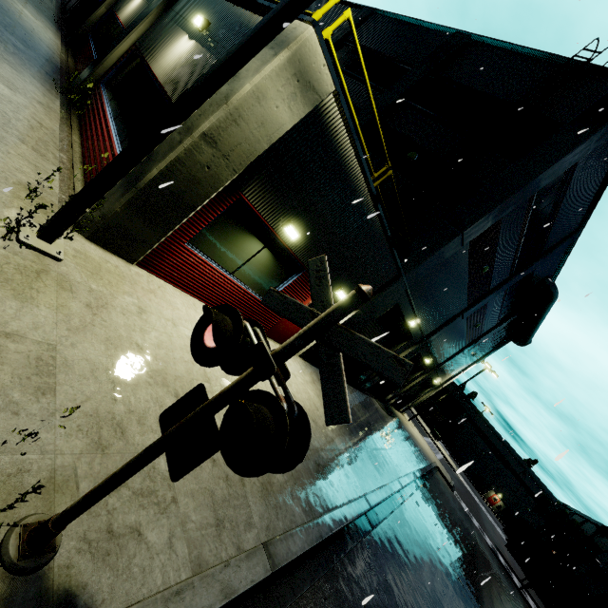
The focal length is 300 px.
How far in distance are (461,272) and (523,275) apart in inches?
264

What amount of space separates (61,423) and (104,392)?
0.61 metres

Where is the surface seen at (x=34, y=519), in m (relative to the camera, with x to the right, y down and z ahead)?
(-1.94, 1.55, 2.20)

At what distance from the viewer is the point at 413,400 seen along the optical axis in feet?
99.2

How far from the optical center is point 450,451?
226ft

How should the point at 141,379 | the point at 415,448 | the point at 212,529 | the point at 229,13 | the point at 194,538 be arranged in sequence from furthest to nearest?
the point at 415,448 → the point at 229,13 → the point at 141,379 → the point at 212,529 → the point at 194,538

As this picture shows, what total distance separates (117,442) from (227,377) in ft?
9.48

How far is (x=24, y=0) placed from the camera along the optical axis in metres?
11.8

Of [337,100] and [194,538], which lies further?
[337,100]

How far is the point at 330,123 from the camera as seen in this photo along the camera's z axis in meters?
5.86

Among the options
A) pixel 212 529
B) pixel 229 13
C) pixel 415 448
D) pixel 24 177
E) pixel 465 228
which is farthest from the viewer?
pixel 415 448

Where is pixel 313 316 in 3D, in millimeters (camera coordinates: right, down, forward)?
(58, 82, 1938)

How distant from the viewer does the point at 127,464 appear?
1.99 metres

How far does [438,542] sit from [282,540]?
11.7 m

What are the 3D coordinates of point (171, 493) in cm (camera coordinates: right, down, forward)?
(-147, 211, 338)

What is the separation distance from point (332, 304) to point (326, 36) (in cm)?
584

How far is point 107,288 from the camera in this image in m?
4.76

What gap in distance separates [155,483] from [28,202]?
173 inches

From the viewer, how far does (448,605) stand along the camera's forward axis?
29.1ft

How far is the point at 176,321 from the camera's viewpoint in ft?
19.1

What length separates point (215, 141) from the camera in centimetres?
495

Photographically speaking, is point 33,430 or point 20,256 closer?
point 33,430

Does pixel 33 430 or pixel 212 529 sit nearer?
pixel 33 430
